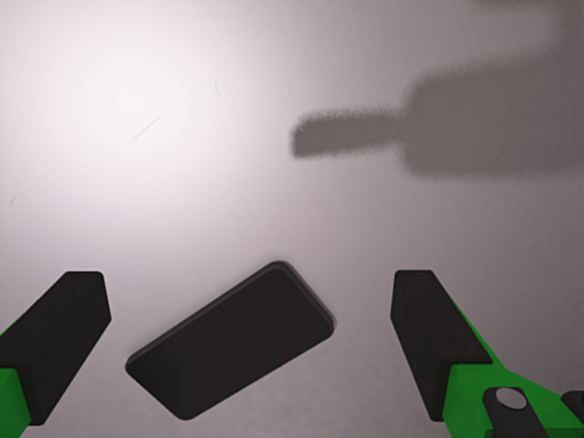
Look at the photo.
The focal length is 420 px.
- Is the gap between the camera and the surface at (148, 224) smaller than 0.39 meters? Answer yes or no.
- yes
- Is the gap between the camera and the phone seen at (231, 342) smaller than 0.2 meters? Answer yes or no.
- no
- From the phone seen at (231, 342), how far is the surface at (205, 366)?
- 0.030 meters
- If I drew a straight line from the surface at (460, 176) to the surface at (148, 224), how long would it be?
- 0.207 meters
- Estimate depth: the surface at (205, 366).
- 0.311 meters
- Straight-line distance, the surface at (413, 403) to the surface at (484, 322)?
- 0.090 meters
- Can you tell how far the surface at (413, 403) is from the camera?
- 0.337 meters
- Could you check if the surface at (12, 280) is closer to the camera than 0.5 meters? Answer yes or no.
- yes
